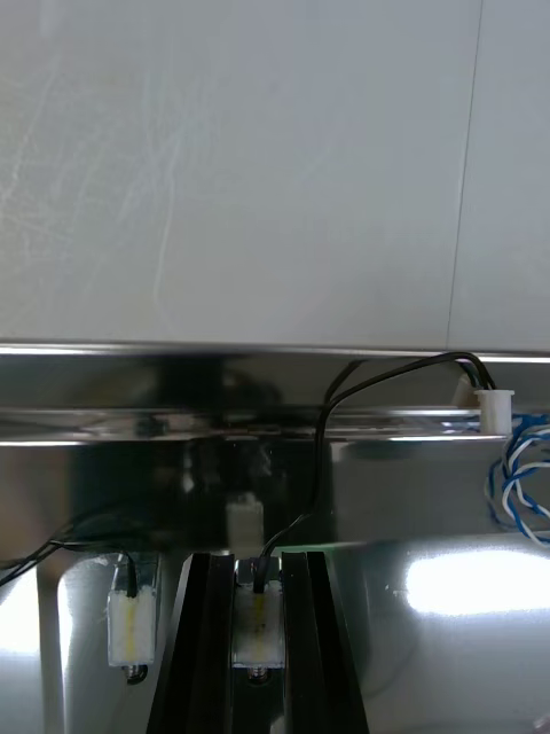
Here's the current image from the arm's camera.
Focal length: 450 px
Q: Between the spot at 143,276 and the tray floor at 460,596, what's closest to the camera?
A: the spot at 143,276
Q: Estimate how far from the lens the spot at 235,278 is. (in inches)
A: 4.3 in
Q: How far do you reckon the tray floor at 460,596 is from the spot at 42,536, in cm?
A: 11.9 cm
